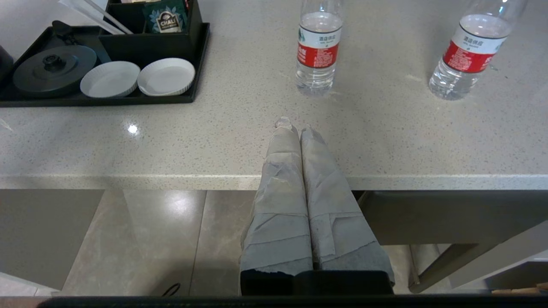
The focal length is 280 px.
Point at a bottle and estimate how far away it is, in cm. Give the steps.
Position in the image: (489, 19)
Endpoints: (455, 31), (494, 55)
Apparent size = √((494 - 455)² + (55 - 31)²) = 46 px
Real size ≈ 6.3 cm
Distance = focal length × real size / apparent size = 280 × 6.3 / 46 = 38.3 cm
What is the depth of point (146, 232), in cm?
116.4
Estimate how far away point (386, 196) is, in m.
0.407
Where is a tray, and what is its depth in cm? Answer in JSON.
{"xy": [86, 33], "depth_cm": 58.9}
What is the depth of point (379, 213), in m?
0.446
